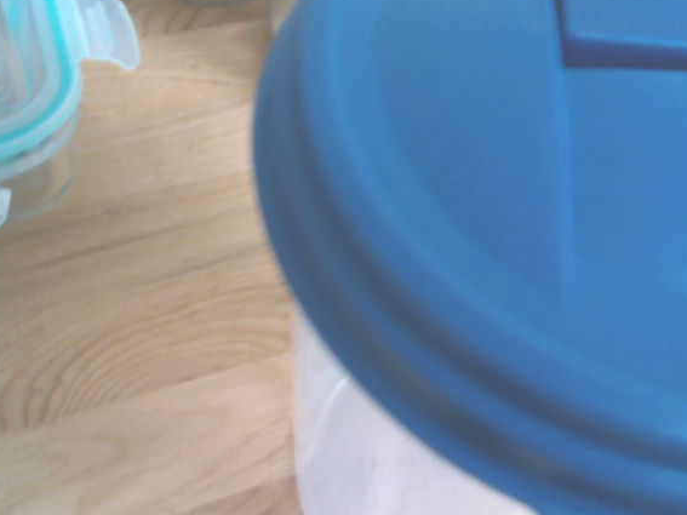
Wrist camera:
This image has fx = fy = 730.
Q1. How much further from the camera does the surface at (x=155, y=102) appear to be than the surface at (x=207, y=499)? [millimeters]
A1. Estimated 98 mm.

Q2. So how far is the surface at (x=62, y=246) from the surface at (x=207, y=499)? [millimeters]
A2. Around 133 mm, point to point.

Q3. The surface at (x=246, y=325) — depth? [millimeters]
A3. The surface at (x=246, y=325) sits about 325 mm away.

